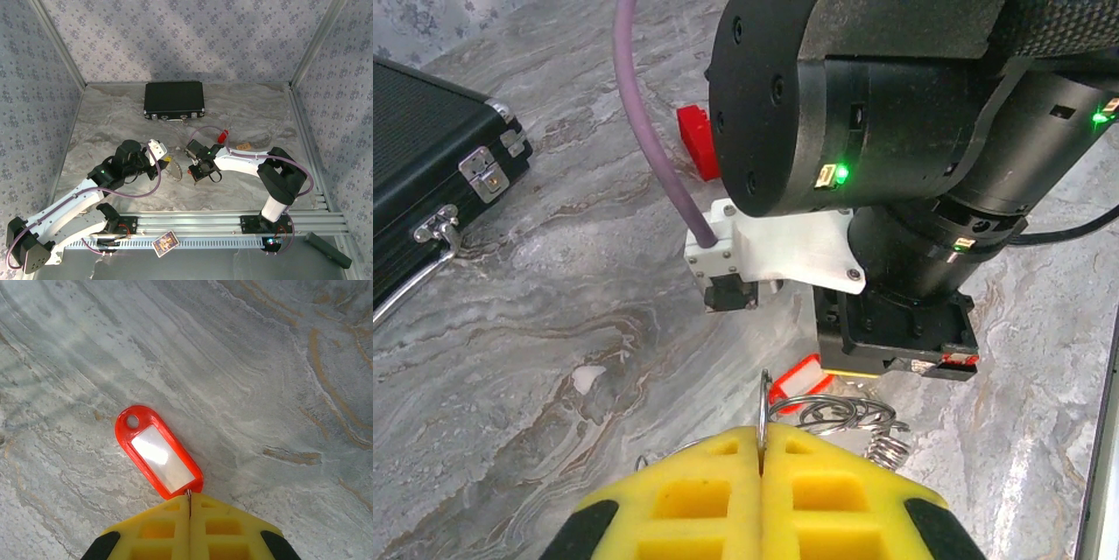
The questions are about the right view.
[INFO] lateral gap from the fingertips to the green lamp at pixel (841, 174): 0.8 inches to the right
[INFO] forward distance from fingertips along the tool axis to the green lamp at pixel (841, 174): 1.7 inches
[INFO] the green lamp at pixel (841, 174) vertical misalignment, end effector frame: 1.8 inches up
